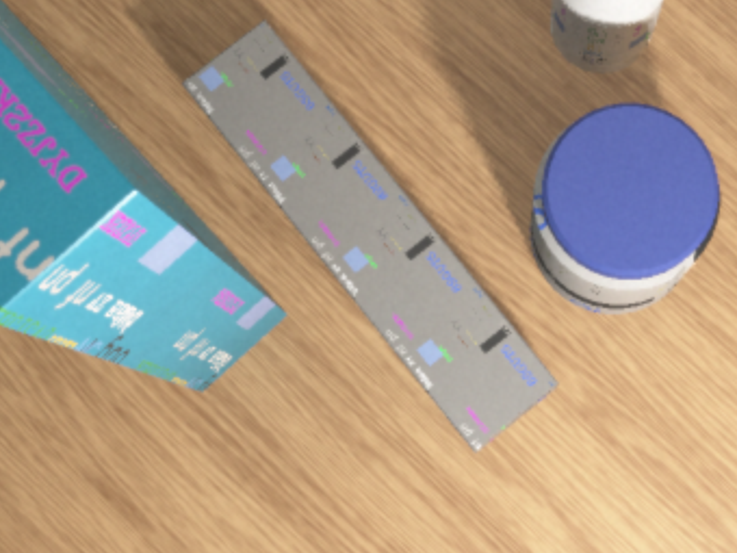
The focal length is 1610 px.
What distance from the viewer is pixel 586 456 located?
2.367 ft

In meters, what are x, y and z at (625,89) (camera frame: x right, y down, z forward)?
(0.119, -0.087, 0.742)

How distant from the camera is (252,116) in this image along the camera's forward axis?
714 millimetres

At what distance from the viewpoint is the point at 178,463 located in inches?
29.00

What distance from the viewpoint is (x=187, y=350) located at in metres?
0.644

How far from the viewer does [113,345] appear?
554mm

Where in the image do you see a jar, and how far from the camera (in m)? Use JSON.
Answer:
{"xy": [623, 207], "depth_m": 0.620}

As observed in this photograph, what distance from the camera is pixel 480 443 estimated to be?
68.6 centimetres

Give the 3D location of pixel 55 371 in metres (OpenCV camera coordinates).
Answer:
(-0.142, 0.043, 0.747)

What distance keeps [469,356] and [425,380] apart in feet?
0.069

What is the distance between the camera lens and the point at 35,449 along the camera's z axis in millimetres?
743

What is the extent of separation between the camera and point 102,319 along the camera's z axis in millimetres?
517
